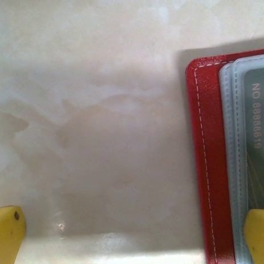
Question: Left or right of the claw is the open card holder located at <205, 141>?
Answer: Looks like right.

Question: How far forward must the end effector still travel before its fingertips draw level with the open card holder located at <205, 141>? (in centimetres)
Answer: The open card holder located at <205, 141>: 1.2 cm.

